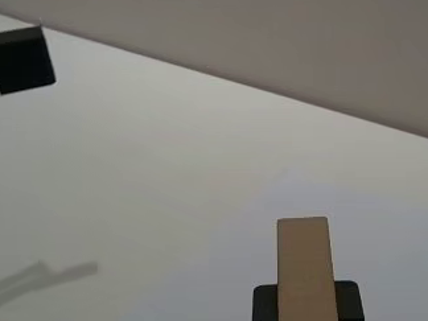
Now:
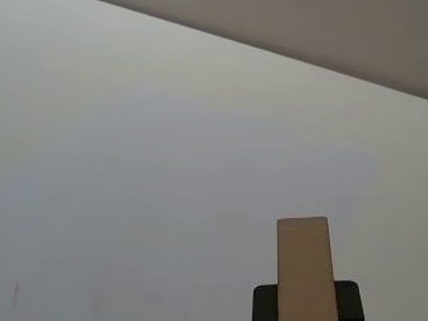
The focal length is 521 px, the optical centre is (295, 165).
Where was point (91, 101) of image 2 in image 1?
[236, 200]
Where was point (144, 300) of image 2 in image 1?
out of view
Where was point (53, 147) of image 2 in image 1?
[205, 253]
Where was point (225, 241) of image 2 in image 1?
out of view
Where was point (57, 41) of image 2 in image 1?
[194, 134]
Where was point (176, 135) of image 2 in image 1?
hidden
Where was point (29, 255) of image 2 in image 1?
out of view
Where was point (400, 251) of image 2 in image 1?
out of view
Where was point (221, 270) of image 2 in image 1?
out of view
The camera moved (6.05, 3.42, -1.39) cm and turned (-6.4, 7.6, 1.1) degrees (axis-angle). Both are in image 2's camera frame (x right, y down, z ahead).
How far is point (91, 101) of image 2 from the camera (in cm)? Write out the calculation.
Match in image 1: (236, 200)
Lens distortion: small
With the camera's turn undone = (236, 200) rotated by (6.4, -7.6, -1.1) degrees = (165, 144)
Parallax in x = 165 - 91 = 74 px
Pixels from centre = 165 - 295 = -130 px
Depth = (focal length · move right - pixels from centre · move ahead) / parallax = (521 · 6.05 - (-130) · (-1.39)) / 74 = (3152.05 - 180.7) / 74 = 2971.35 / 74 = 40.2 cm
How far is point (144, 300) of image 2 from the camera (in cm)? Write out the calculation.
Match in image 1: out of view, so can't triangulate
Depth ≈ 26.7 cm
